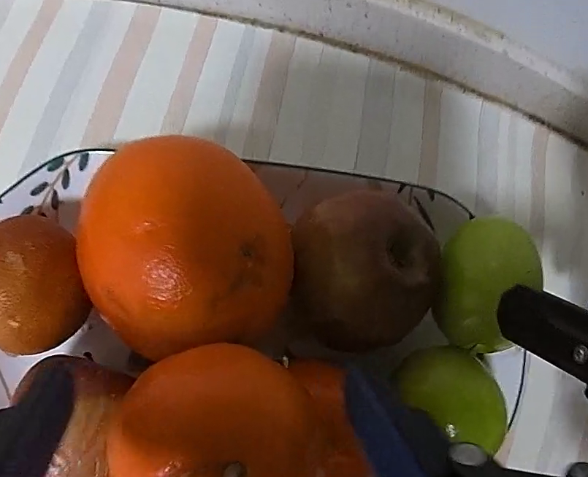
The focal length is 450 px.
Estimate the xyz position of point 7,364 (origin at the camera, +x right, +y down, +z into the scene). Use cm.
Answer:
(-12.5, 5.7, 16.4)

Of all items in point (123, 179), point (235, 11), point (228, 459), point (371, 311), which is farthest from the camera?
point (235, 11)

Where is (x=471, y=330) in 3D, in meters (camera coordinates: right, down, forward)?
(0.072, 0.035, 0.167)

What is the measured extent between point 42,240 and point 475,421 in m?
0.180

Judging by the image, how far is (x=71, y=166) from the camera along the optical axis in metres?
0.176

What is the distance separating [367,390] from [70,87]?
20.8 cm

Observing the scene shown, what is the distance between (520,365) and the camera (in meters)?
0.199

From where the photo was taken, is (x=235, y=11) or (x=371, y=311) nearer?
(x=371, y=311)

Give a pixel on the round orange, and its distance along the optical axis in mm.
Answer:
[213, 448], 96 mm

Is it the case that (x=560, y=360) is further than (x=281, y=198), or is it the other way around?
(x=281, y=198)

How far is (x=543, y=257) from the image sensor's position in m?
0.247

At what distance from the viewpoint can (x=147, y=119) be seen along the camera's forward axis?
0.700 ft

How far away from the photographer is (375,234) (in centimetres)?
15.6

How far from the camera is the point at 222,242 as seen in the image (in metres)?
0.130

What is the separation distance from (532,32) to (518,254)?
13.9 cm

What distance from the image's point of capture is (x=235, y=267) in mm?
131

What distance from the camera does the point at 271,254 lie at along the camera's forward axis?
0.142m

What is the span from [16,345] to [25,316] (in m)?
0.014
